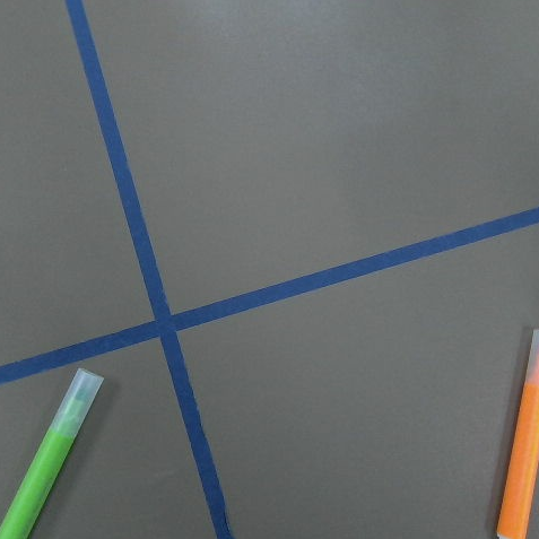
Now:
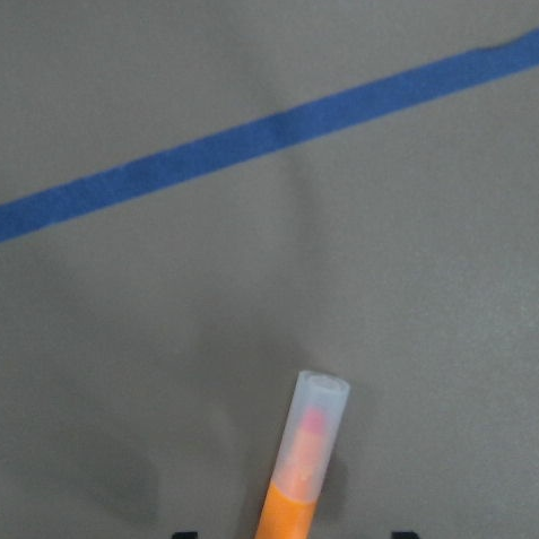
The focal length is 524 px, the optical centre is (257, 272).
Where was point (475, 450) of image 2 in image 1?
out of view
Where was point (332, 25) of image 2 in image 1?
[532, 193]
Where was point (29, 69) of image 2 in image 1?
[419, 202]
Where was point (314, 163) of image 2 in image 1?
[528, 244]
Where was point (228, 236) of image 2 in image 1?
[496, 273]
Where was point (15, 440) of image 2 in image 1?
[401, 365]
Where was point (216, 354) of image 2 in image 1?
[492, 326]
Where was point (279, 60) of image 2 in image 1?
[513, 204]
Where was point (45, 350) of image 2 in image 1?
[418, 321]
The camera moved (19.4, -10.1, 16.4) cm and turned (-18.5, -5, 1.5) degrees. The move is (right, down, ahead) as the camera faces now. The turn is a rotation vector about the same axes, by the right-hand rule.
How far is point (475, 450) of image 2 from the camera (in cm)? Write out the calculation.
Same point in image 1: out of view, so can't triangulate
Depth: about 16.4 cm
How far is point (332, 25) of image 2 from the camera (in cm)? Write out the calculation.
Same point in image 1: (532, 193)
Lens distortion: small
Without the rotation = (532, 193) rotated by (18.5, 5, -1.5) degrees = (626, -16)
Shift in x = 626 - 332 = 294 px
Pixels from centre = 626 - 257 = 369 px
Depth = (focal length * move right - pixels from centre * move ahead) / shift = (524 * 19.4 - 369 * 16.4) / 294 = (10165.6 - 6051.6) / 294 = 4114 / 294 = 14.0 cm
